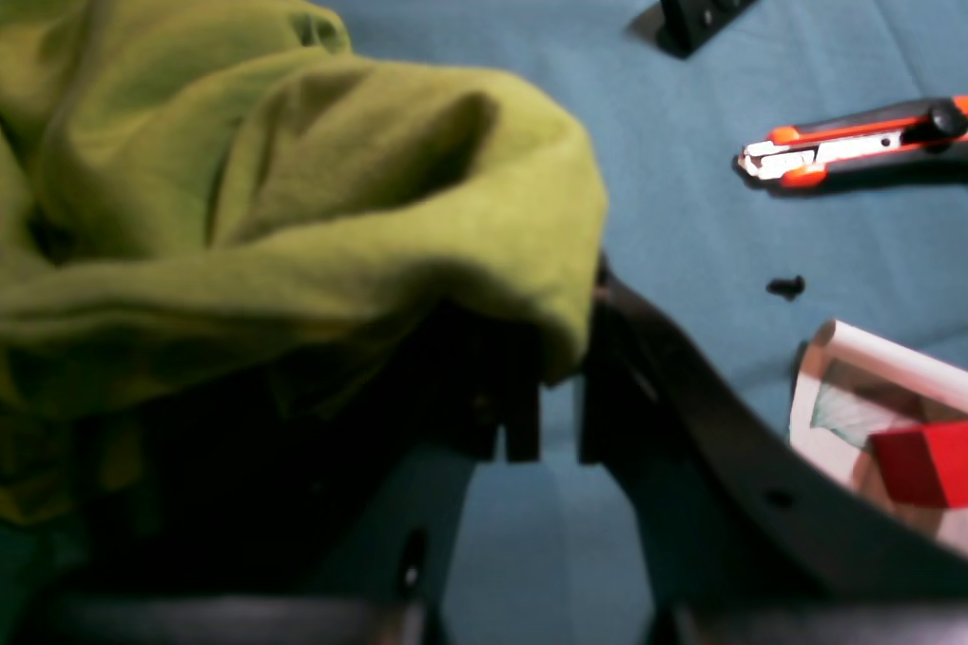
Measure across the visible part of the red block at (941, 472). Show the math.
Physical span ≈ 3.2 cm
Opposite edges: (935, 423), (946, 509)
Apparent span = √((946 − 935)² + (509 − 423)²) = 87 px
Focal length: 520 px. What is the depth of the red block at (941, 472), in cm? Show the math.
Distance = focal length × physical span ÷ apparent span = 520 × 3.2 ÷ 87 = 19.1 cm
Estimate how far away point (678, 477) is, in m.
0.07
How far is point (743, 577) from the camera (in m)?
0.06
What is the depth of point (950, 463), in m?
0.20
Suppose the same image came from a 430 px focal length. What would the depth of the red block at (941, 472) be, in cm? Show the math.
Distance = focal length × physical span ÷ apparent span = 430 × 3.2 ÷ 87 = 15.8 cm
